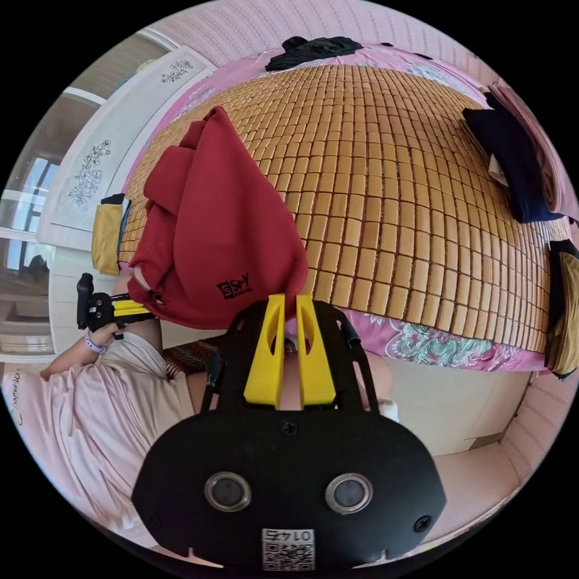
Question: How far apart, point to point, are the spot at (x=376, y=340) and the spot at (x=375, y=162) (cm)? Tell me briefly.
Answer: Around 26.3 cm.

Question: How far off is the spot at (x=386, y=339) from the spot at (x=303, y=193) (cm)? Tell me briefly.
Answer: Estimated: 23.7 cm.

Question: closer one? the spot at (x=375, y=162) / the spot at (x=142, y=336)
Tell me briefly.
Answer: Pretty sure it's the spot at (x=375, y=162).

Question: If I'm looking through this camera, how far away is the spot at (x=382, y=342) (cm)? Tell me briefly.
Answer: 20.1 cm, roughly.

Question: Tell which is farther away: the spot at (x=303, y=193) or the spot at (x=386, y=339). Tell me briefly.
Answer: That would be the spot at (x=303, y=193).

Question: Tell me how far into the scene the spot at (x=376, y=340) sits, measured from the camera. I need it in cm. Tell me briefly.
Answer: Looks like 20.2 cm.

